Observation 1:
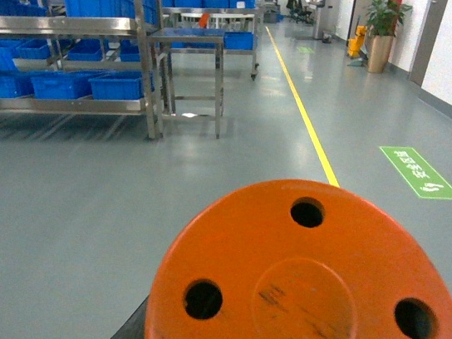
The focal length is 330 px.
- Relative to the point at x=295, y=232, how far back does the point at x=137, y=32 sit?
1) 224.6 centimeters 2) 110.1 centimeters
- 1
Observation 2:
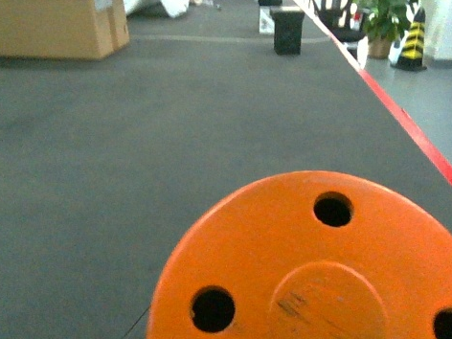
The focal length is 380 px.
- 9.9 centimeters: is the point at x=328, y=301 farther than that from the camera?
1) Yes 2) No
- 2
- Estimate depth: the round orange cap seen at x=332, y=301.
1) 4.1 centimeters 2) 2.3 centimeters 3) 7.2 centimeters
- 3
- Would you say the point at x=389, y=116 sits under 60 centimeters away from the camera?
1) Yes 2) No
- 2
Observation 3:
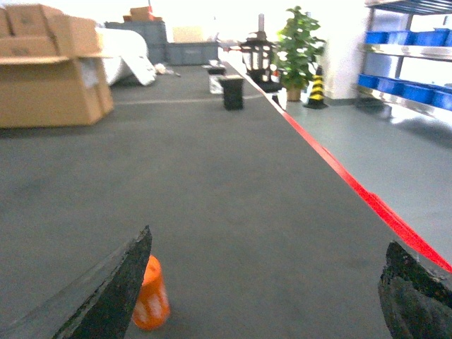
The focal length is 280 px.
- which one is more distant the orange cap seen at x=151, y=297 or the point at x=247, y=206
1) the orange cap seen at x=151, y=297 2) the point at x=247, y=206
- 2
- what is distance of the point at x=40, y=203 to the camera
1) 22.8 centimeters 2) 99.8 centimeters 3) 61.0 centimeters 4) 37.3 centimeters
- 3
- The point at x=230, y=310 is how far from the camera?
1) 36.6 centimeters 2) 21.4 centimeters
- 1
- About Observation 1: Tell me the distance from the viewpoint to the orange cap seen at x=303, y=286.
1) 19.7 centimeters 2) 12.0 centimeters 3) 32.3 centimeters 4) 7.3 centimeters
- 4
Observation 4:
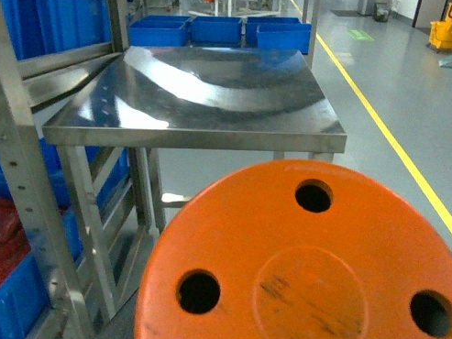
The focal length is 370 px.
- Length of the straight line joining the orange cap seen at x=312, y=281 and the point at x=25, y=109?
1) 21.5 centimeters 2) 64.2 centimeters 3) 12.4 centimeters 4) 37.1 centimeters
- 2
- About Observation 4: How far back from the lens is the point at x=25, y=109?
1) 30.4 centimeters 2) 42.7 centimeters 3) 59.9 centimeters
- 3
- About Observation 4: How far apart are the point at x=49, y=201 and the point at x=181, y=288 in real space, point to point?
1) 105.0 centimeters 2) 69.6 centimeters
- 2
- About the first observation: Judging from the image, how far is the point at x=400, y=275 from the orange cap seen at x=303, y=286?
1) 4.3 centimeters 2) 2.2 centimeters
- 2
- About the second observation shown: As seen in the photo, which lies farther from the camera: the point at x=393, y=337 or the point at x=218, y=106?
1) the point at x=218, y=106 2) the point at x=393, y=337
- 1
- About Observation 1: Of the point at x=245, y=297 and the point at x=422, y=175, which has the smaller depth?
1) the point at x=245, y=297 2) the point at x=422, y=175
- 1
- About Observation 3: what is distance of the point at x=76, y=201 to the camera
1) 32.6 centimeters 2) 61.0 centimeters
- 2
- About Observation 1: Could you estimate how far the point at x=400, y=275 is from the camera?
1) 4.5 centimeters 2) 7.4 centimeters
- 2
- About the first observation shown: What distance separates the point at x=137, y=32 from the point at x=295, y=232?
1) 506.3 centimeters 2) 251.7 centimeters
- 2
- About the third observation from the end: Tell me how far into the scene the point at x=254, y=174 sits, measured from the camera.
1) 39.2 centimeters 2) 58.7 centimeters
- 2
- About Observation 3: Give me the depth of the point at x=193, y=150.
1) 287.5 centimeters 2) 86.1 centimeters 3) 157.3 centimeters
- 2
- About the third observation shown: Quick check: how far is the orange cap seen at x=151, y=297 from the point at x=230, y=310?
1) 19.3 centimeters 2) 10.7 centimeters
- 2
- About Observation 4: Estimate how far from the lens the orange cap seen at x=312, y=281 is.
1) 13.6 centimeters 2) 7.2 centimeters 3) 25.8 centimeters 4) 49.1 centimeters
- 2
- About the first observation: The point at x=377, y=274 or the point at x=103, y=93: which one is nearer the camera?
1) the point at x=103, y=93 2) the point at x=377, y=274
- 2
